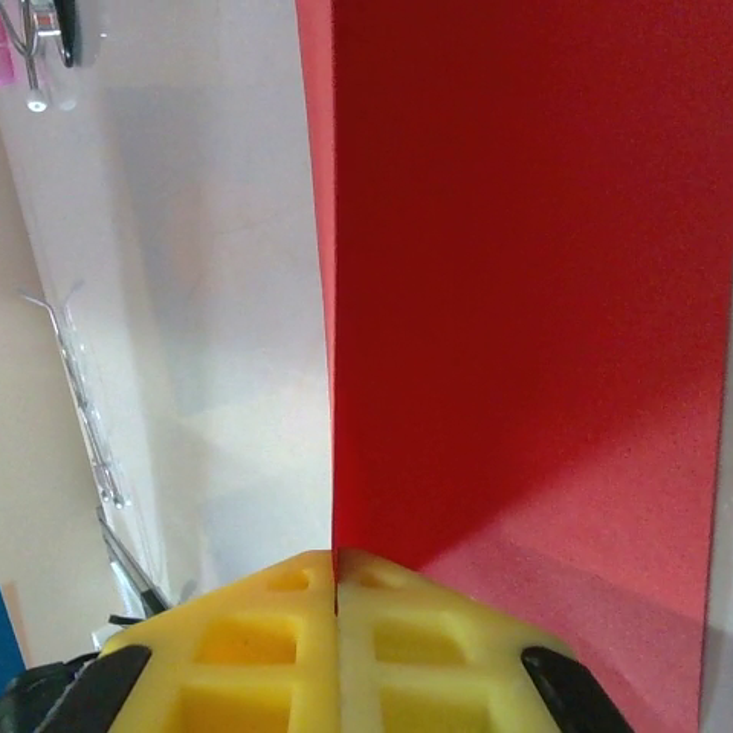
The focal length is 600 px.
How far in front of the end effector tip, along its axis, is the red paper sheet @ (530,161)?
About 3.3 centimeters.
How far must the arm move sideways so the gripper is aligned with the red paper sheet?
Right by 3.1 centimeters.
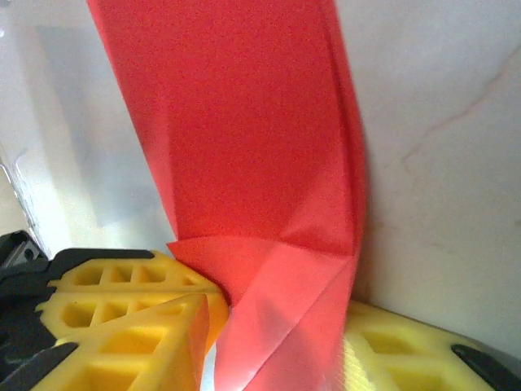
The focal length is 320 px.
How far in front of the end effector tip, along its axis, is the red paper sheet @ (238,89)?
About 2.5 centimeters.
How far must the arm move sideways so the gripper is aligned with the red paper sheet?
Left by 0.7 centimeters.
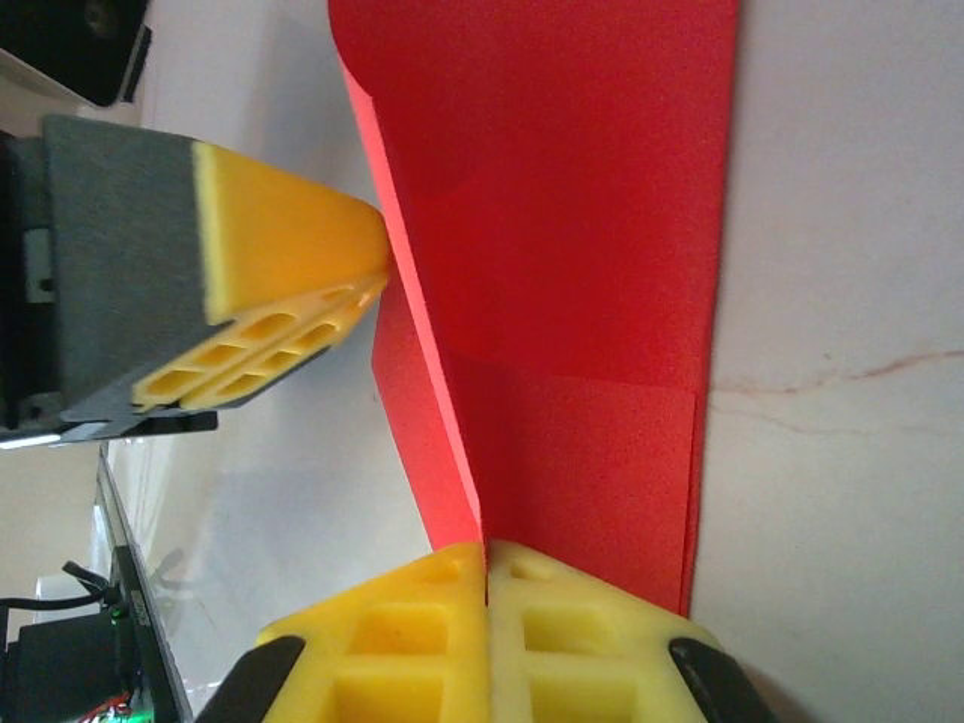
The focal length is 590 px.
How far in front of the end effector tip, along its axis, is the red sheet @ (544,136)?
About 4.2 centimeters.
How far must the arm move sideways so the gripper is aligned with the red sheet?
Right by 1.0 centimeters.
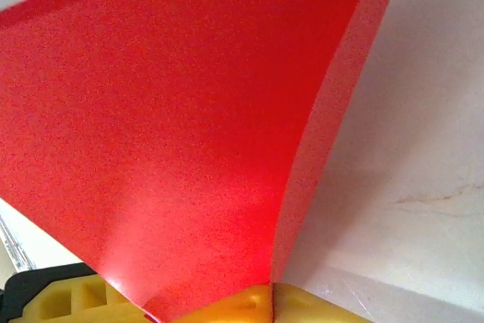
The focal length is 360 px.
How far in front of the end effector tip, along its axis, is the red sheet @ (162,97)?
About 1.6 centimeters.
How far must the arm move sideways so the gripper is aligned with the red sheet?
Left by 2.7 centimeters.
